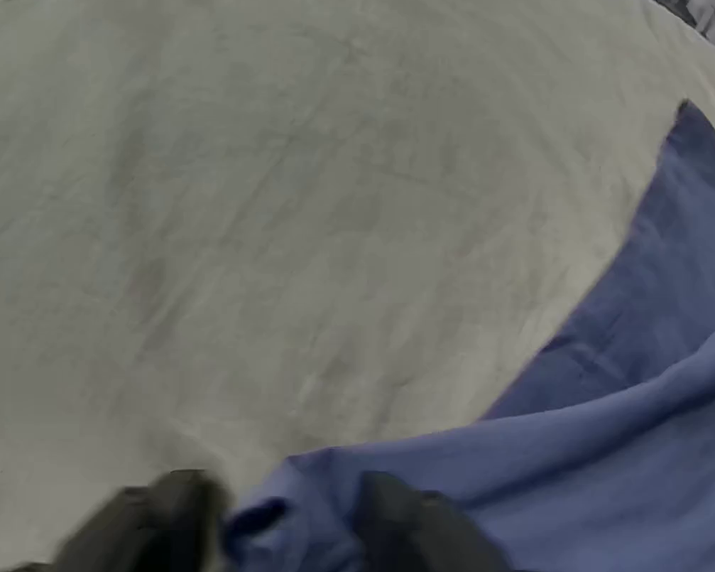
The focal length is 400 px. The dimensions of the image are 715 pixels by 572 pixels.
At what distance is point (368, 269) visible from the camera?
145 mm

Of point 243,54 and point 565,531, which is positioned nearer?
point 565,531

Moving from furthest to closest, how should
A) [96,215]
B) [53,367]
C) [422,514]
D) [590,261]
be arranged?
[590,261], [96,215], [53,367], [422,514]

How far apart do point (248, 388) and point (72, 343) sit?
6.5cm

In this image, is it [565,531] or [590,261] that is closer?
[565,531]

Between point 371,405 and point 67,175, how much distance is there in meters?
0.160

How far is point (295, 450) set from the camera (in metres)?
0.113

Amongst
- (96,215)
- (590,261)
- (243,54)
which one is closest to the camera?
(96,215)

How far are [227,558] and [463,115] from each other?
0.704ft

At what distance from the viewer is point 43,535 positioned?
0.084 meters

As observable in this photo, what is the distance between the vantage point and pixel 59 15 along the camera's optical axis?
21.1 centimetres

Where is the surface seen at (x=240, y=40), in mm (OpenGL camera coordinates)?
(-62, 145, -202)

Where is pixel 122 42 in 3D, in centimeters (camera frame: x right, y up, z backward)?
(-13.8, 15.6, -19.3)

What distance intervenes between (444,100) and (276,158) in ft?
0.323

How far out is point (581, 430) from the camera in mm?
127

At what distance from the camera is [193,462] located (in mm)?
106

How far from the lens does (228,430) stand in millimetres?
112

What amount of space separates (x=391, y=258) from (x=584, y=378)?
0.088 meters

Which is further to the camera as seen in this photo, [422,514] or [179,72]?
[179,72]

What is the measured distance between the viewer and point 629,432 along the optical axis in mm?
130

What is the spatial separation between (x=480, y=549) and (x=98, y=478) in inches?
4.28

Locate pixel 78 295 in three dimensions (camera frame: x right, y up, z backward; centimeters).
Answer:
(-10.0, -0.2, -12.1)

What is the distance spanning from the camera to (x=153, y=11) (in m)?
0.214
